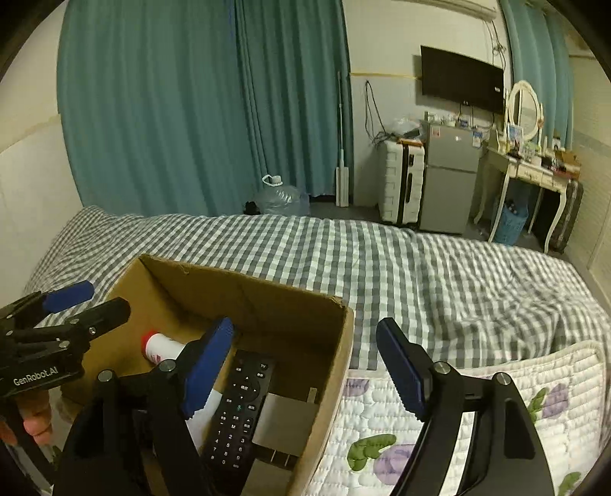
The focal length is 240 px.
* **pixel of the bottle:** (160, 347)
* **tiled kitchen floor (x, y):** no tiled kitchen floor in view
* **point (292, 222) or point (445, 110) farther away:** point (445, 110)
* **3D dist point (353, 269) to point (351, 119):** 1.76 meters
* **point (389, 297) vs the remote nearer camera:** the remote
